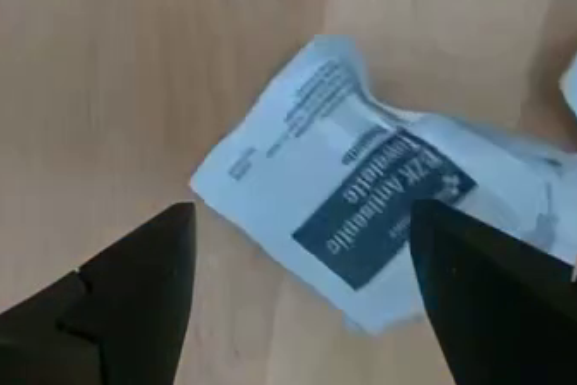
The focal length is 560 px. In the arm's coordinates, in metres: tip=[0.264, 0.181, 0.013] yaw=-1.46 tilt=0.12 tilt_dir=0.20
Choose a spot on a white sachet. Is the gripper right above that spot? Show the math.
White sachet: at (316, 176)
Where the gripper would land: (299, 211)
Offset right in the image: about 0.003 m
Offset up in the image: about 0.008 m
Image right, in the arm's axes = (cos(yaw), sin(yaw)) = (cos(-1.46), sin(-1.46)) = (0.111, -0.994)
Image up, in the arm's axes = (-sin(yaw), cos(yaw)) = (0.994, 0.111)
Move = offset right * image right + offset up * image up = 0.003 * (0.111, -0.994) + 0.008 * (0.994, 0.111) = (0.008, -0.002) m
Target = tip + move = (0.264, 0.181) + (0.008, -0.002) = (0.272, 0.179) m
Distance to move = sqrt(0.008^2 + (-0.002)^2) = 0.008 m
Lined up (within 0.02 m)? 0.008 < 0.02, so yes
